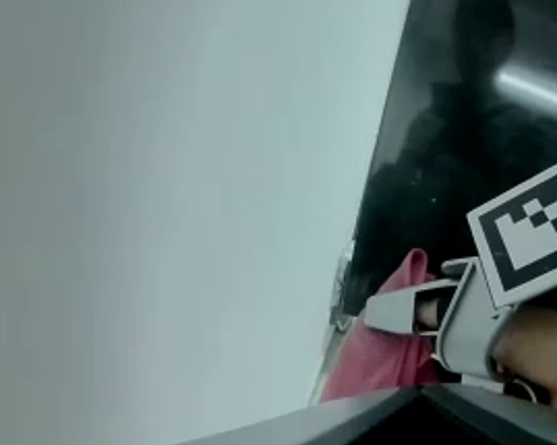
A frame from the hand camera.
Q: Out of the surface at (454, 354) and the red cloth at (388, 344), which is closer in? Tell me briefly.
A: The surface at (454, 354), it seems.
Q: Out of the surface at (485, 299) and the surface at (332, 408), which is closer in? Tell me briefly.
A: The surface at (332, 408), it seems.
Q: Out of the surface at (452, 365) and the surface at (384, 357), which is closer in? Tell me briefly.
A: The surface at (452, 365), it seems.
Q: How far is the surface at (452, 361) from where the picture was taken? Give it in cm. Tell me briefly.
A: 12.6 centimetres or so.
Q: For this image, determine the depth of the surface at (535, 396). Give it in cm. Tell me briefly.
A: Close to 10.1 centimetres.
